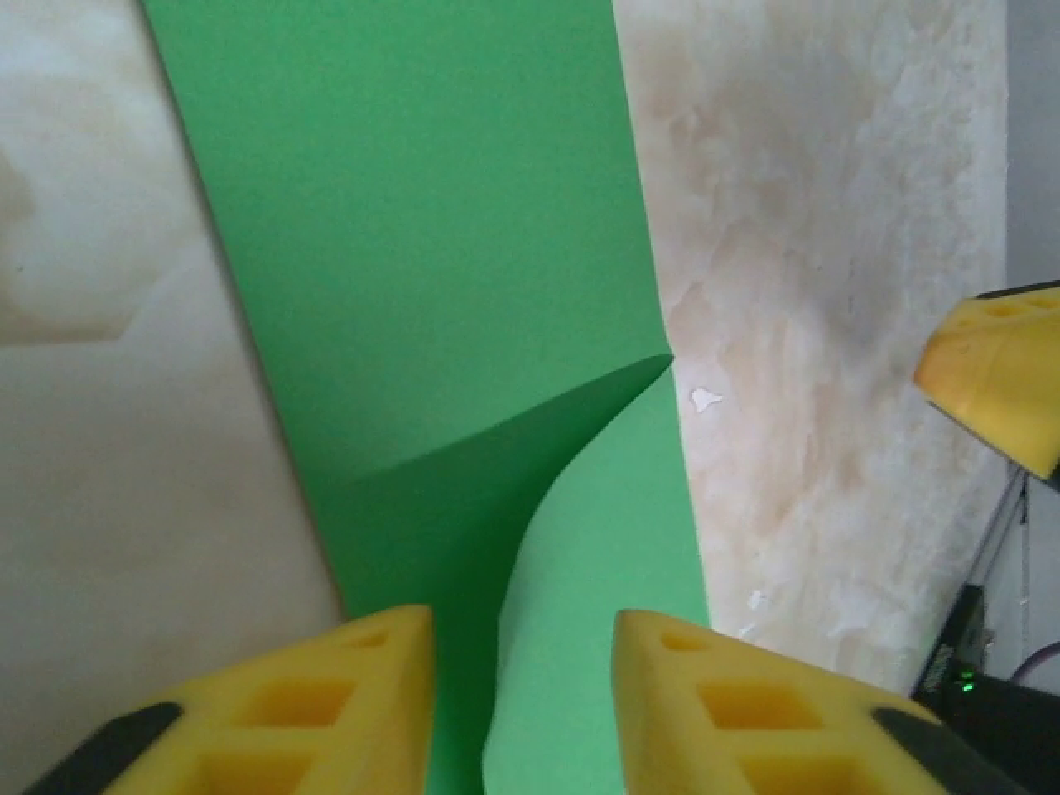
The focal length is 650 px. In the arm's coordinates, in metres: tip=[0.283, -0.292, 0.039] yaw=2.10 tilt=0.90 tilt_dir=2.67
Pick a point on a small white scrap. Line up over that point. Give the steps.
Small white scrap: at (704, 398)
Going straight down, the gripper lands at: (422, 603)
Offset right in the image ≈ 0.093 m
Offset up in the image ≈ 0.034 m
Image right, in the arm's axes = (cos(yaw), sin(yaw)) = (cos(2.10), sin(2.10)) = (-0.505, 0.863)
Image up, in the arm's axes = (-sin(yaw), cos(yaw)) = (-0.863, -0.505)
Move = offset right × image right + offset up × image up = 0.093 × (-0.505, 0.863) + 0.034 × (-0.863, -0.505) = (-0.076, 0.063) m
Goal = tip + move = (0.283, -0.292) + (-0.076, 0.063) = (0.207, -0.229) m
Length of the move = √((-0.076)² + 0.063²) = 0.099 m
Already lined up (within 0.02 m)? 0.099 ≥ 0.02, so no
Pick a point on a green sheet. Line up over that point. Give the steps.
Green sheet: at (418, 166)
Going straight down, the gripper lands at: (422, 603)
Offset right in the image ≈ -0.002 m
Offset up in the image ≈ 0.072 m
Image right, in the arm's axes = (cos(yaw), sin(yaw)) = (cos(2.10), sin(2.10)) = (-0.505, 0.863)
Image up, in the arm's axes = (-sin(yaw), cos(yaw)) = (-0.863, -0.505)
Move = offset right × image right + offset up × image up = -0.002 × (-0.505, 0.863) + 0.072 × (-0.863, -0.505) = (-0.061, -0.038) m
Goal = tip + move = (0.283, -0.292) + (-0.061, -0.038) = (0.222, -0.330) m
Length of the move = √((-0.061)² + (-0.038)²) = 0.072 m
Already lined up (within 0.02 m)? 0.072 ≥ 0.02, so no
